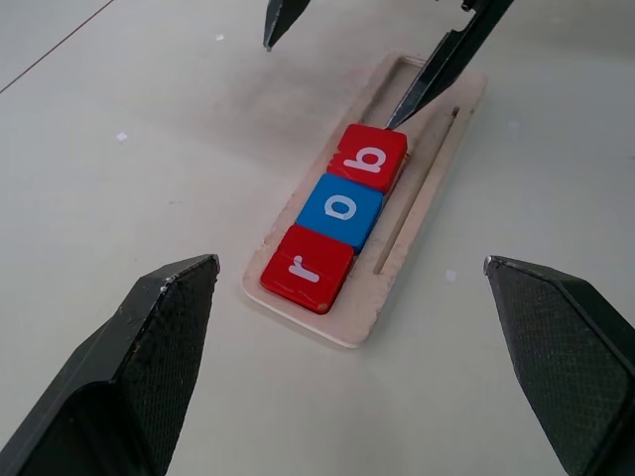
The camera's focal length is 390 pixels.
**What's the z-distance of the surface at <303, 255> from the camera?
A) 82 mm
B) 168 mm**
B) 168 mm

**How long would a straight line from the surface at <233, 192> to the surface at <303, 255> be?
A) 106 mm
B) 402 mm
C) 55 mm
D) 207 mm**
C) 55 mm

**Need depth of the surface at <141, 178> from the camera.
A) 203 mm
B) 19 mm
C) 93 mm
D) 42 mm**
A) 203 mm

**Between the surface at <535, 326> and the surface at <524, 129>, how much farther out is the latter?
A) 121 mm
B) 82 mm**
A) 121 mm

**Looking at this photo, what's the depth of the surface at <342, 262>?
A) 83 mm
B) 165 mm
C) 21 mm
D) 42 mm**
B) 165 mm

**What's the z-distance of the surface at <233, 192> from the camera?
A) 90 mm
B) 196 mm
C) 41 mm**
B) 196 mm

